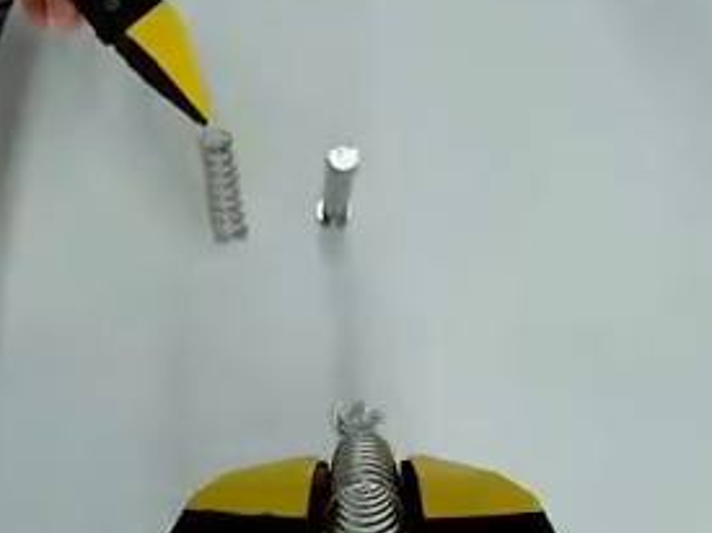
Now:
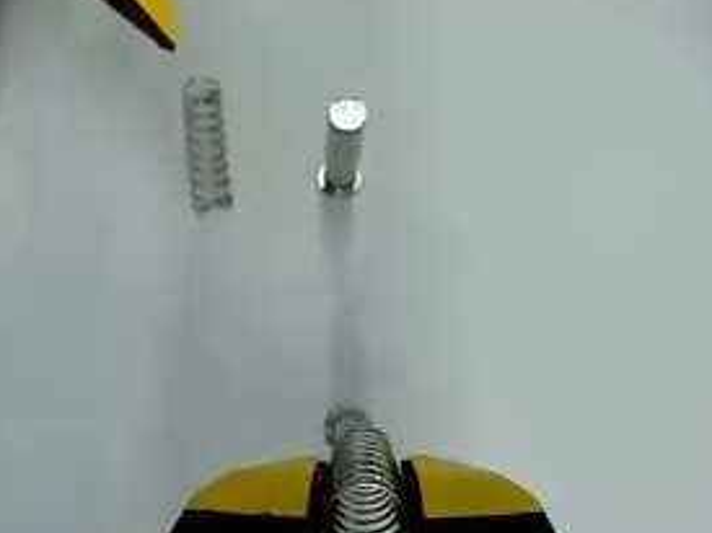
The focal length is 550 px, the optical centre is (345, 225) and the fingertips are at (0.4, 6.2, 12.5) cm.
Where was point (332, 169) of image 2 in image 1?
[329, 203]
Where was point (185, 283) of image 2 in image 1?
[207, 304]
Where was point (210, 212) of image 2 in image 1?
[227, 244]
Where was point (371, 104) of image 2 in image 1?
[363, 148]
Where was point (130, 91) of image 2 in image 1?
[150, 140]
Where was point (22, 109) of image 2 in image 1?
[52, 159]
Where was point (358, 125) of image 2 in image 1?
[352, 165]
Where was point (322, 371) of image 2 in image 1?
[324, 382]
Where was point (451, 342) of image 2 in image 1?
[436, 350]
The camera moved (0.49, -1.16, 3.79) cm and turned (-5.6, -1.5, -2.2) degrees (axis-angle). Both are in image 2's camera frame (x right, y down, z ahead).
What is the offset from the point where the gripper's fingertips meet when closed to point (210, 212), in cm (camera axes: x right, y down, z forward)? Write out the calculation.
Same point in image 1: (227, 244)
Lens distortion: small
Without the rotation = (227, 244) rotated by (5.6, 1.5, 2.2) degrees = (242, 186)
Disparity in x = 242 - 210 = 32 px
Pixels from centre = 242 - 345 = -103 px
Depth = (focal length * move right - pixels from centre * move ahead) / disparity = (550 * 0.49 - (-103) * 3.79) / 32 = (269.5 - (-390.37)) / 32 = 659.87 / 32 = 20.6 cm
Right of the camera = (x - centre x) * depth / focal length = (210 - 345) * 20.6 / 550 = -5.1 cm
Down from the camera = (y - centre y) * depth / focal length = (212 - 225) * 20.6 / 550 = -0.5 cm
From the fingertips = (right, down, depth) - fingertips = (-5.1, -0.5, 20.6) - (0.4, 6.2, 12.5) = (-5.5, -6.7, 8.1) cm
Between the fingers? no
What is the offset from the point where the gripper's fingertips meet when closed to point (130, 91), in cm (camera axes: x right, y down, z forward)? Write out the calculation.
Same point in image 1: (150, 140)
Lens distortion: too large to triangulate
Estimated depth ≈ 21.8 cm
Right of the camera ≈ -9.2 cm
Down from the camera ≈ -5.7 cm
From the fingertips = (right, down, depth) - fingertips = (-9.2, -5.7, 21.8) - (0.4, 6.2, 12.5) = (-9.6, -11.9, 9.3) cm
Between the fingers? no
